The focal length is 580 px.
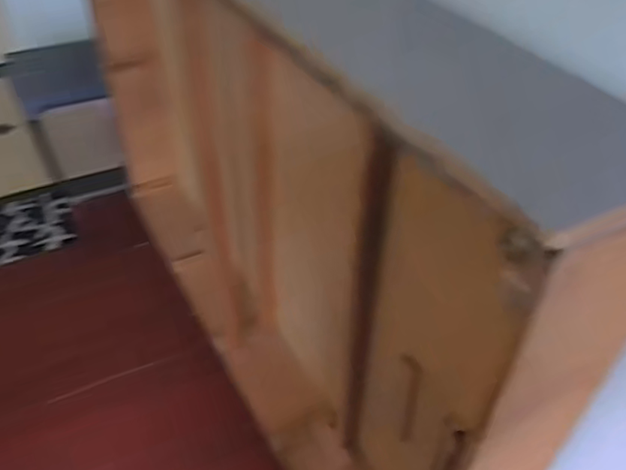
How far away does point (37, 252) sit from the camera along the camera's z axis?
2.320 m

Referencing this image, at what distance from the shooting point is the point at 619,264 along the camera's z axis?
0.696m

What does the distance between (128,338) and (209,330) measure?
276mm

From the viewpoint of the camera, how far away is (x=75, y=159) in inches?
98.60

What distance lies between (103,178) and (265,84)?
1.246 meters

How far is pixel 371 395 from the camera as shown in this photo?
1386mm

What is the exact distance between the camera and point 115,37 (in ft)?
7.174

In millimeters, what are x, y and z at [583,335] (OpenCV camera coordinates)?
(360, 138, 774)

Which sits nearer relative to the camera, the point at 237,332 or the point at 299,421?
the point at 299,421

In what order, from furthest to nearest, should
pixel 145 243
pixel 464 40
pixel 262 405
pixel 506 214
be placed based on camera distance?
pixel 145 243 → pixel 262 405 → pixel 464 40 → pixel 506 214

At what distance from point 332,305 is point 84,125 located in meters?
1.399

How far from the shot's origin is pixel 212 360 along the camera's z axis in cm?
196.0

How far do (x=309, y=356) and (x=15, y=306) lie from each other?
1014 mm

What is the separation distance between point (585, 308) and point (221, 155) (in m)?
1.283

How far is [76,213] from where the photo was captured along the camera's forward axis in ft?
8.167

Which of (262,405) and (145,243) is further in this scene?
(145,243)

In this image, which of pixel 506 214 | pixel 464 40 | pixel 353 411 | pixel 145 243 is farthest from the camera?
pixel 145 243

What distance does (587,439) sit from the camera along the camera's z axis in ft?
2.889

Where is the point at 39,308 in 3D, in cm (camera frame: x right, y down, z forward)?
(-93.2, 25.6, 195.5)

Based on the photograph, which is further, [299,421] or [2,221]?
[2,221]

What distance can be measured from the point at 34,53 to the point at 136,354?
1245 mm

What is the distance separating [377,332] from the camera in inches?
50.43

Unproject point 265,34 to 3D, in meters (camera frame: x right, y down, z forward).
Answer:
(-0.068, -0.273, 0.845)
